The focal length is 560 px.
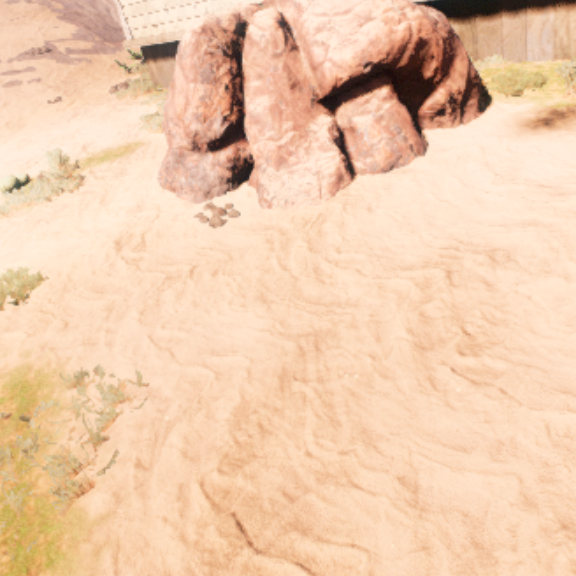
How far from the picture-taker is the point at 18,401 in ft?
11.8

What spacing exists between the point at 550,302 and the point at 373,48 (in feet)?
9.70

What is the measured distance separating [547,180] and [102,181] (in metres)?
5.06

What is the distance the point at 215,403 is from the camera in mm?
3202

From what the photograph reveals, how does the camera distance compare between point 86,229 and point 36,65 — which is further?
point 36,65

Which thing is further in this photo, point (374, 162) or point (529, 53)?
point (529, 53)

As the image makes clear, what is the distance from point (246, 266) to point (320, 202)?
1070 millimetres

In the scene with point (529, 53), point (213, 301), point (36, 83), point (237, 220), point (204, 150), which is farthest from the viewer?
point (36, 83)

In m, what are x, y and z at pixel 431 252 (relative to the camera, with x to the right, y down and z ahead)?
(0.97, -0.26, 3.96)

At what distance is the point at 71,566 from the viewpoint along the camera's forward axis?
2.53m

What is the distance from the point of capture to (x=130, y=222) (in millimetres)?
5664

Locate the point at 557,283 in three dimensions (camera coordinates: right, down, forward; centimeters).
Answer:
(154, -4, 339)

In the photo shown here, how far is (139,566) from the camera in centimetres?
248

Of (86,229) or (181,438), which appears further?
(86,229)

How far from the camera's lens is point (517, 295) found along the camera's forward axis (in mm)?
3380

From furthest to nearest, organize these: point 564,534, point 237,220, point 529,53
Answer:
1. point 529,53
2. point 237,220
3. point 564,534

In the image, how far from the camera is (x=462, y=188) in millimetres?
4623

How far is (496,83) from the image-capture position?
21.2 ft

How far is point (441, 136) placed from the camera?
18.5 ft

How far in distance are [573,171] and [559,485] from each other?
9.42 ft

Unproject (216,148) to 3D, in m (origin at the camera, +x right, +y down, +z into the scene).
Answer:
(-0.74, -1.44, 5.64)

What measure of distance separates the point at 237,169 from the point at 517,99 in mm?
2984

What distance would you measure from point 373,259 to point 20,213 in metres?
4.87
